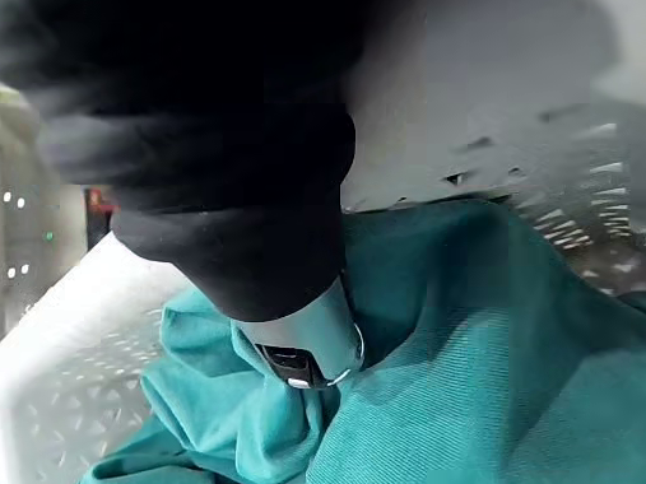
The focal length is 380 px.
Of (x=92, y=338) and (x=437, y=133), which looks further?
(x=92, y=338)

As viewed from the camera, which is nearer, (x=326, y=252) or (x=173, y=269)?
(x=326, y=252)

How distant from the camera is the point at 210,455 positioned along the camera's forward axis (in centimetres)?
13.6

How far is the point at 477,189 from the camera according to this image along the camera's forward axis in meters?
0.09

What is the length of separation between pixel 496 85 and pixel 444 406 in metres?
0.06

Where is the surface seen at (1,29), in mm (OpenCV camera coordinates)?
(-31, -21, 38)

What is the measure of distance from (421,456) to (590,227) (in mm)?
102

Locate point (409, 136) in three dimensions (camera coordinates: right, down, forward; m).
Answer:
(0.015, -0.019, 0.068)

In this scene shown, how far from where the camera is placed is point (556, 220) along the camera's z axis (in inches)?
4.65

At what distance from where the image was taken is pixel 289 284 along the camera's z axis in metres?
0.06

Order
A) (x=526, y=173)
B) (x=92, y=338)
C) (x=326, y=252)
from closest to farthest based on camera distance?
1. (x=326, y=252)
2. (x=526, y=173)
3. (x=92, y=338)

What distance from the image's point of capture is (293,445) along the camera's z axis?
0.352 ft

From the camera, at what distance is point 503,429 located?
7.5 centimetres

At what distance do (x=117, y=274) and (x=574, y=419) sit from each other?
11.9 centimetres

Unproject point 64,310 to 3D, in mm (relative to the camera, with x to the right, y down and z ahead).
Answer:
(-85, 23, 128)

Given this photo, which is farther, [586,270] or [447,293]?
[586,270]

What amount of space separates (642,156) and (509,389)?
0.06 metres

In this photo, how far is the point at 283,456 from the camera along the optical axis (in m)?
0.11

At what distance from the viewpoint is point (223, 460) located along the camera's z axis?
0.14 meters

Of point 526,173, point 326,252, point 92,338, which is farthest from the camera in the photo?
point 92,338

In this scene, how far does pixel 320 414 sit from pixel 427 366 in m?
0.04

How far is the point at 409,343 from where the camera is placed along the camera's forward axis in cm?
8.6
